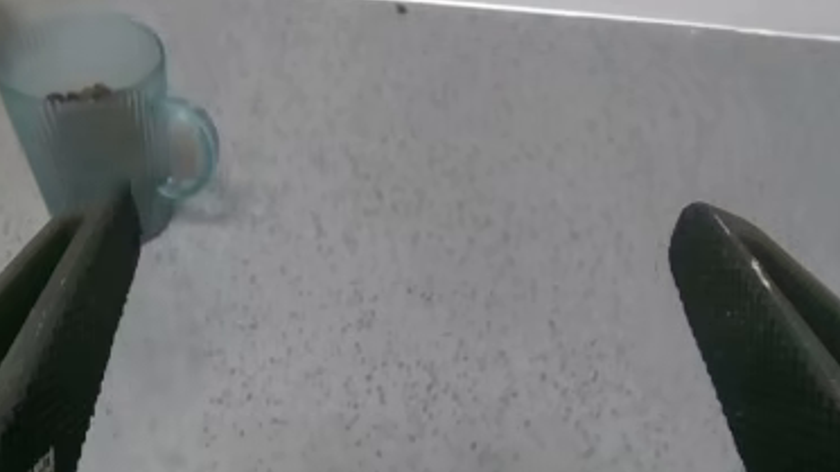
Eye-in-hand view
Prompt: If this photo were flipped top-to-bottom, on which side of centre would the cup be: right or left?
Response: left

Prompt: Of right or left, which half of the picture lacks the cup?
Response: right

